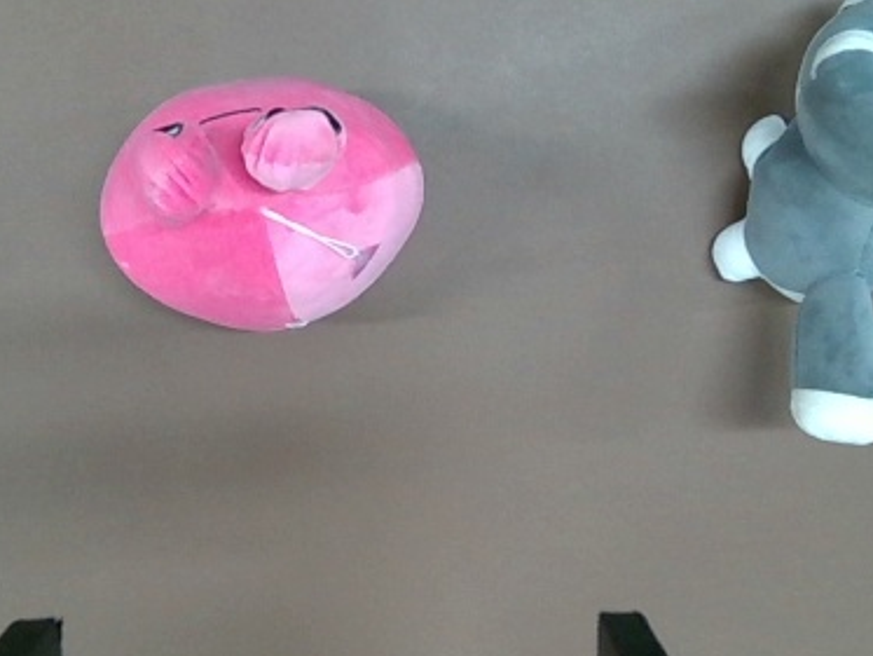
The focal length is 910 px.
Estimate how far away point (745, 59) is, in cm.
60.2
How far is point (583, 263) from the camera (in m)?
0.63
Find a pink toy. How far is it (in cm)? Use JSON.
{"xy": [263, 197], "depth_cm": 46.9}
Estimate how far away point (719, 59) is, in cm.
60.2
